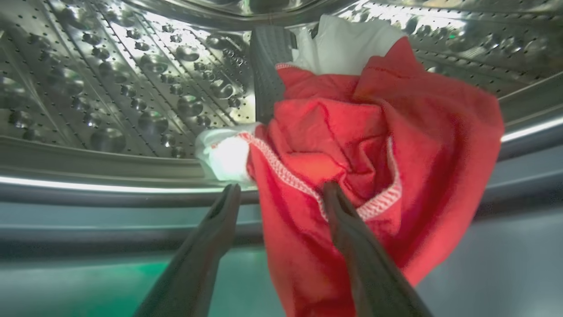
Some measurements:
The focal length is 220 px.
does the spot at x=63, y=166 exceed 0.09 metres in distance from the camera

yep

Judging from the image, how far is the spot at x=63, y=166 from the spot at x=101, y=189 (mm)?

29 millimetres

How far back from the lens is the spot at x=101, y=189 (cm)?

12.3 centimetres

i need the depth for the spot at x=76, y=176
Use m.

0.120 metres

